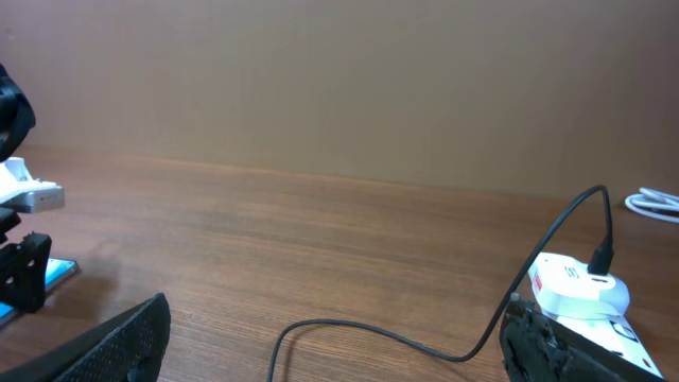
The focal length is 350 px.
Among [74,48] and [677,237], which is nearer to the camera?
[677,237]

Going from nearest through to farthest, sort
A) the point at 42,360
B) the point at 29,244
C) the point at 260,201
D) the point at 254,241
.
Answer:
1. the point at 42,360
2. the point at 29,244
3. the point at 254,241
4. the point at 260,201

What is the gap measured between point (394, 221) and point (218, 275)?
25.0 cm

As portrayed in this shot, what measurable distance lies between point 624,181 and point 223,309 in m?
0.613

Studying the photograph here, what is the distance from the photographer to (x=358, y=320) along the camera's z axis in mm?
331

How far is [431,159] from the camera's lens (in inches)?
23.41

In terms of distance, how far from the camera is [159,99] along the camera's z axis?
0.672 metres

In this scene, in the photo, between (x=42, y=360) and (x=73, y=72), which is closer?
(x=42, y=360)

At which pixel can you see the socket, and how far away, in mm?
[578,289], 295 mm

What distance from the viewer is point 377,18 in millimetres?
522

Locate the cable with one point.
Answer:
[421,347]

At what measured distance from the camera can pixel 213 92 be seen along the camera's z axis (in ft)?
2.093

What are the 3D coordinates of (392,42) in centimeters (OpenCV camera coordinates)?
(8.6, -22.8, 53.1)

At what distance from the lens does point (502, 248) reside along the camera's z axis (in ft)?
1.449

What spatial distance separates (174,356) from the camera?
0.295 metres

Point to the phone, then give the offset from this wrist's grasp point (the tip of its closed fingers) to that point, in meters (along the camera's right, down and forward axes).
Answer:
(58, 270), offset (-0.313, 0.056, 0.290)

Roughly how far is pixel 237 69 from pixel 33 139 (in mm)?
573

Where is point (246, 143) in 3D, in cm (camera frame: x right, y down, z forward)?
(-17.4, -9.0, 66.7)

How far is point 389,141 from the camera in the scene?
1.962 feet

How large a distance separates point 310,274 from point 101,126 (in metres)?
0.632
